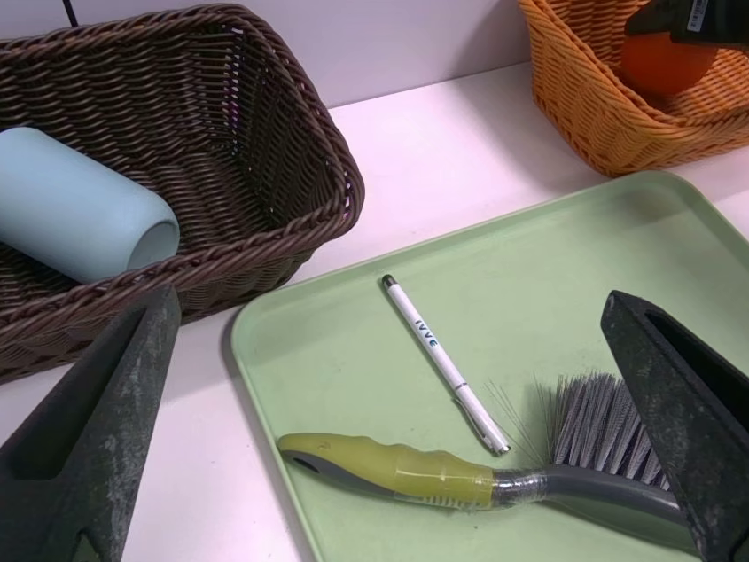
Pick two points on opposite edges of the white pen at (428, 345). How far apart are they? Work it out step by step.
True size ≈ 13.7 cm
Edges: (382, 279), (504, 453)
Apparent size = √((504 - 382)² + (453 - 279)²) = 213 px
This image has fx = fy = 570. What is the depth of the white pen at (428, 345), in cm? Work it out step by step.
Distance from the camera = focal length × true size / apparent size = 570 × 13.7 / 213 = 36.7 cm
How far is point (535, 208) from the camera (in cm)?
42.7
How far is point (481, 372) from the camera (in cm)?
36.3
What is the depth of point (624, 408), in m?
0.314
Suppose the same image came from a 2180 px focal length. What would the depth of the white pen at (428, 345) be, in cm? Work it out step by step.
Distance from the camera = focal length × true size / apparent size = 2180 × 13.7 / 213 = 140.2 cm
